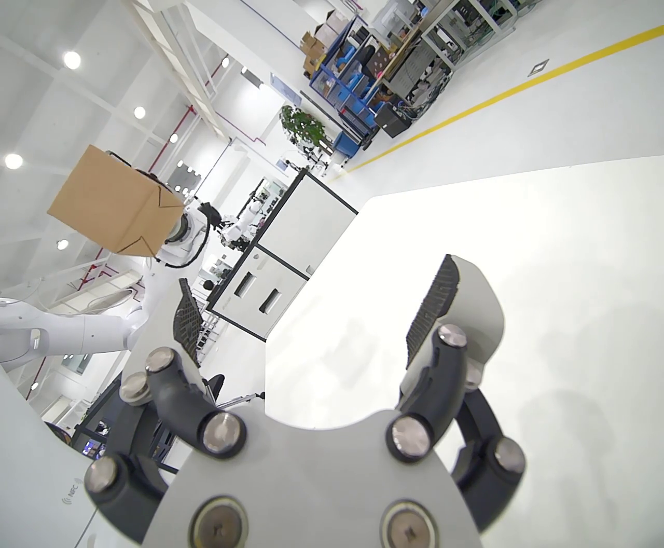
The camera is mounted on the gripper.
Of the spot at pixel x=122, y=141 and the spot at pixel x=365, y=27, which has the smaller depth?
the spot at pixel x=365, y=27
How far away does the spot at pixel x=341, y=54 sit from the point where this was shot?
3.22 m
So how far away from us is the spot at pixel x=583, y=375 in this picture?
0.16 m
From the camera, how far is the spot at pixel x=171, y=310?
0.09 m
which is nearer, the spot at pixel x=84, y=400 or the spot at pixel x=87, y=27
the spot at pixel x=87, y=27
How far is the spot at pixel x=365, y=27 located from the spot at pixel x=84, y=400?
8.11 m
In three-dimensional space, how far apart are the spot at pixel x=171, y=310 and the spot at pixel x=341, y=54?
4.20 m
